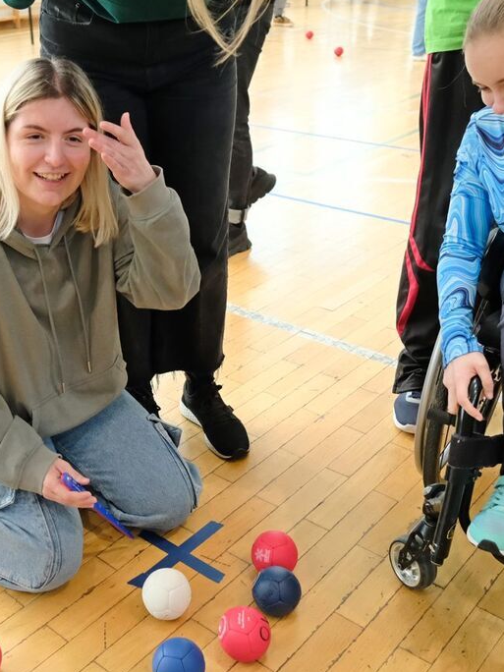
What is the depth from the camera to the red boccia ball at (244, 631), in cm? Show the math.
Edges: (244, 606), (244, 663)
Physical size across the line of sight ≈ 9.9 cm
Apparent size = 663 - 606 = 57 px
Focal length ≈ 870 px
Distance = focal length · physical size / apparent size = 870 · 9.9 / 57 = 151.1 cm
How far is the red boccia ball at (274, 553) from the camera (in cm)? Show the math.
Edges: (250, 550), (298, 550)
Physical size across the line of sight ≈ 9.3 cm
Apparent size = 298 - 250 = 48 px
Distance = focal length · physical size / apparent size = 870 · 9.3 / 48 = 168.6 cm
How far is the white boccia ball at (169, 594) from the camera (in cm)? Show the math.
Edges: (166, 567), (166, 621)
Physical size across the line of sight ≈ 9.8 cm
Apparent size = 621 - 567 = 54 px
Distance = focal length · physical size / apparent size = 870 · 9.8 / 54 = 157.9 cm
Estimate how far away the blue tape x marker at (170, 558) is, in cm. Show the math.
Edges: (128, 581), (223, 574)
Physical size across the line of sight ≈ 19.6 cm
Apparent size = √((223 - 128)² + (581 - 574)²) = 95 px
Distance = focal length · physical size / apparent size = 870 · 19.6 / 95 = 179.5 cm
